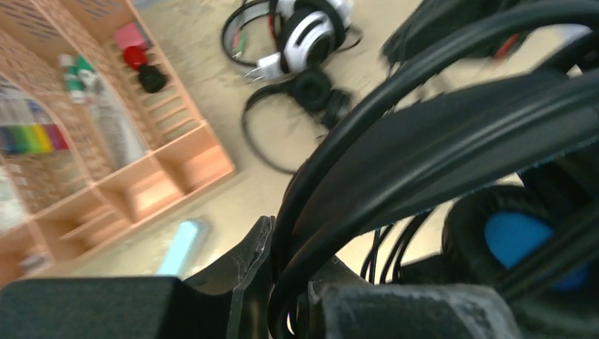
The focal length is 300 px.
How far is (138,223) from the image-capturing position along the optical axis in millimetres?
422

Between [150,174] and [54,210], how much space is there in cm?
12.0

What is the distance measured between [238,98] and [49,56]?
0.298 meters

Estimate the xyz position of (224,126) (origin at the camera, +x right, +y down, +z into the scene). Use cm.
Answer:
(-13.2, -7.7, 50.5)

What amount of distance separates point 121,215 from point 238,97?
0.833 feet

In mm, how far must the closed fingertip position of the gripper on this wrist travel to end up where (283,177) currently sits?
348

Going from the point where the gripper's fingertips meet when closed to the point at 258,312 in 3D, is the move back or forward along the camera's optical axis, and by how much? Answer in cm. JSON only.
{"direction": "back", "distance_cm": 6.2}

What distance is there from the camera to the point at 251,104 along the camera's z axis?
1.654ft

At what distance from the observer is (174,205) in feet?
1.424

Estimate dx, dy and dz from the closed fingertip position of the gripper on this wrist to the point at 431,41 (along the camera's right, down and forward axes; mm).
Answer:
(113, -133, 99)

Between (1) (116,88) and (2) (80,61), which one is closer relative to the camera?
(1) (116,88)

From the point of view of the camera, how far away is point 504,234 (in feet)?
0.645

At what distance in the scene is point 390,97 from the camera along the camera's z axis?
0.270 feet

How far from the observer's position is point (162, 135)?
489 mm

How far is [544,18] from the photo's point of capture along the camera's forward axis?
0.075 metres

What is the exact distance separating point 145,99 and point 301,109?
0.849ft

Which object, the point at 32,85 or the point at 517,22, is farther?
the point at 32,85

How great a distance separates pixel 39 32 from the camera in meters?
0.437

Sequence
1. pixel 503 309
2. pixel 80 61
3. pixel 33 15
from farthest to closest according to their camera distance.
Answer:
pixel 80 61 > pixel 33 15 > pixel 503 309

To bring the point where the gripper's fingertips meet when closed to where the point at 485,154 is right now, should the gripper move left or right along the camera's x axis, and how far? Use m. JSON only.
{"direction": "right", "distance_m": 0.049}

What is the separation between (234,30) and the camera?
0.521 m

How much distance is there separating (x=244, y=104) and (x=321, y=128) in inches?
5.42

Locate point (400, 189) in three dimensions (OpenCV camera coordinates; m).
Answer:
(0.023, 0.004, 0.073)

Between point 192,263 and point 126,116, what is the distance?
0.238 meters

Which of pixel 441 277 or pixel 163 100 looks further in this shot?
pixel 163 100

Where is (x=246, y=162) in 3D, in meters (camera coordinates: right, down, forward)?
(-0.093, -0.016, 0.495)

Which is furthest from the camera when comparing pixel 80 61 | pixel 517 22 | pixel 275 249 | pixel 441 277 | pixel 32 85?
pixel 80 61
